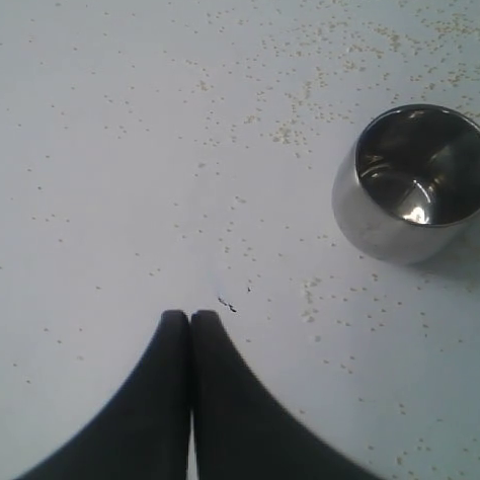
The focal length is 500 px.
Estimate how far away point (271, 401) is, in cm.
8.0
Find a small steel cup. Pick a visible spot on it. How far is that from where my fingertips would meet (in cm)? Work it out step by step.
Where the fingertips would meet: pixel (189, 347), depth ~ 12.0 cm
Small steel cup: pixel (418, 175), depth ~ 30.3 cm
Forward = object depth - fingertip depth = 30.3 - 12.0 = 18.3 cm
Right of the fingertips ~ 14.1 cm
Down from the fingertips ~ -5.5 cm
Straight-line distance = sqrt(forward**2 + right**2 + down**2) = sqrt(18.3**2 + 14.1**2 + (-5.5)**2) = 23.7 cm
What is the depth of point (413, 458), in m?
0.268
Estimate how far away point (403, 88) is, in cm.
34.7
